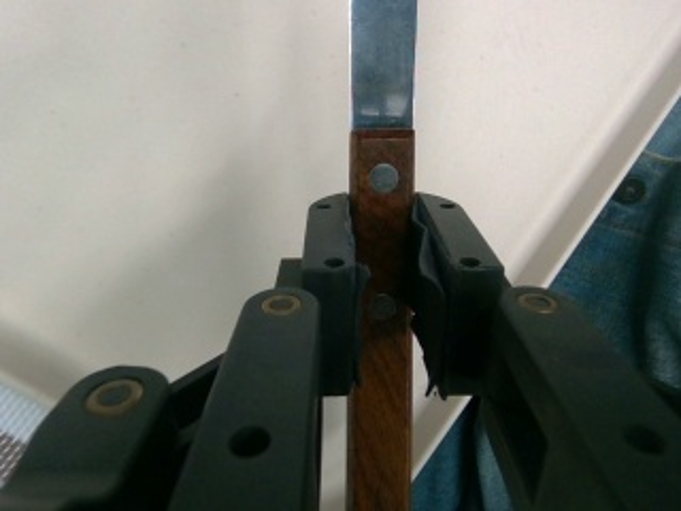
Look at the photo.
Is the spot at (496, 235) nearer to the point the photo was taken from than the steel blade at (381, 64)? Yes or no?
No
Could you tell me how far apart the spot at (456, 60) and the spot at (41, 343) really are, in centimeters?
15.0 cm
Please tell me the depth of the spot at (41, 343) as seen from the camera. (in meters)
0.124 m
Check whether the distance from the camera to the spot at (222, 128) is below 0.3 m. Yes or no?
Yes
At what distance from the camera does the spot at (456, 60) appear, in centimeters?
15.3 cm
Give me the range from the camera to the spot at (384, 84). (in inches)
3.9 in
